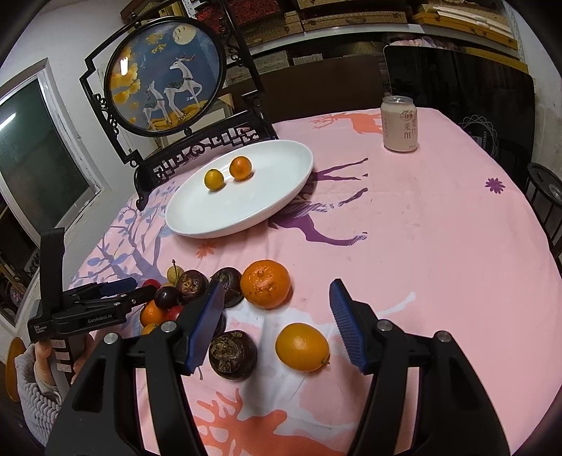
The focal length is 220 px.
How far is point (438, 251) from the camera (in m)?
0.169
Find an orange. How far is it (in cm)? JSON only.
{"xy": [266, 281], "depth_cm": 17.9}
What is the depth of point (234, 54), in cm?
35.1
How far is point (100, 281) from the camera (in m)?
0.316
